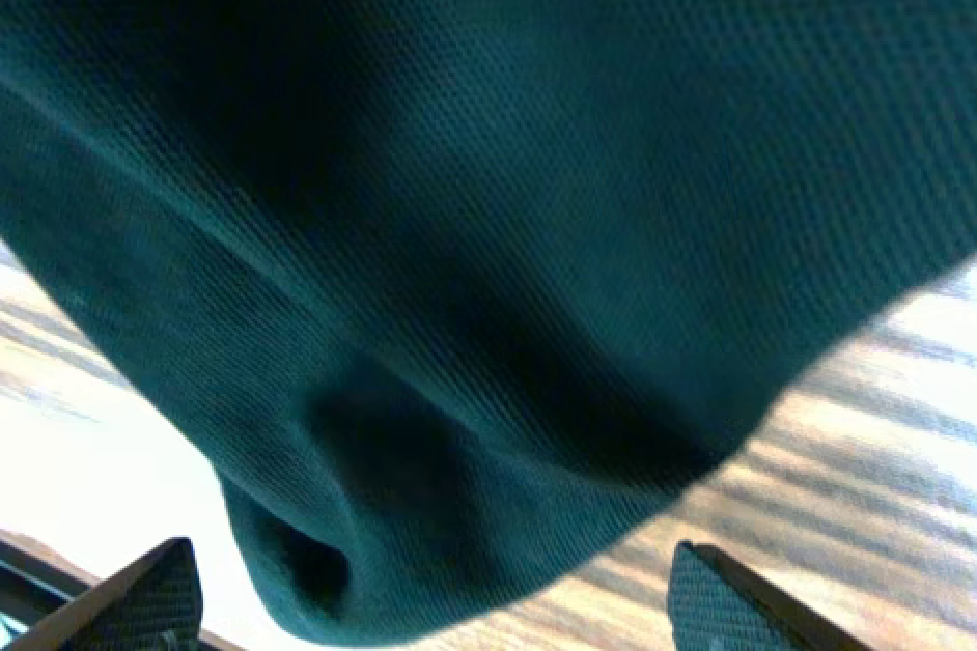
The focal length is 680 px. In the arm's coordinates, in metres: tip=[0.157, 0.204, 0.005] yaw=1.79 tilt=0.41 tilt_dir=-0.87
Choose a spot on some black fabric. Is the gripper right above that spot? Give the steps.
Black fabric: at (459, 212)
Going straight down, the gripper lands at: (470, 524)
Offset right in the picture: about -0.003 m
Offset up in the picture: about 0.049 m
Picture right, in the arm's axes = (cos(yaw), sin(yaw)) = (cos(1.79), sin(1.79)) = (-0.217, 0.976)
Picture up, in the arm's axes = (-sin(yaw), cos(yaw)) = (-0.976, -0.217)
Move = offset right * picture right + offset up * picture up = -0.003 * (-0.217, 0.976) + 0.049 * (-0.976, -0.217) = (-0.047, -0.014) m
New position = tip + move = (0.157, 0.204) + (-0.047, -0.014) = (0.110, 0.190) m
Length of the move = sqrt((-0.047)^2 + (-0.014)^2) = 0.049 m
Lined up (within 0.02 m)? 0.049 >= 0.02, so no
